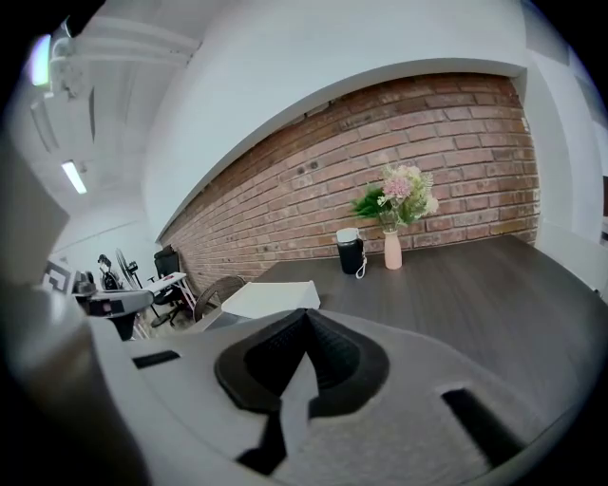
**How far from the camera would you say the spot at pixel (330,270) is?**
0.582 m

**What is the distance between the spot at pixel (190,216) and the spot at pixel (408,288), measured point to point?**
1.882 m

**Please tell me the depth of the spot at pixel (387,314) as seen from the camera.**
0.280 m

**So how far away from us is the spot at pixel (408,288) in this picture?**
0.330 m

**Is the spot at pixel (286,275) in excess of 2 m from the lens? Yes or no?**
no

